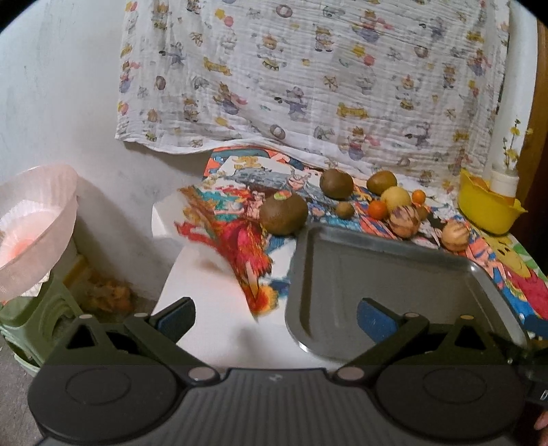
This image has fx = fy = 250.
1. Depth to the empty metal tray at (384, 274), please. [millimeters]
The depth is 281 millimeters.
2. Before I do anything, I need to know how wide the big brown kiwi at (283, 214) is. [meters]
Something like 0.06 meters.
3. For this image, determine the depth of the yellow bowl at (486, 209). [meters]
0.43 meters, roughly.
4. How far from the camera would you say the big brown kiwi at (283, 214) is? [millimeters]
Estimated at 297 millimeters.
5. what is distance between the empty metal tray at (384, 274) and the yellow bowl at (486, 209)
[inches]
16 inches or so.
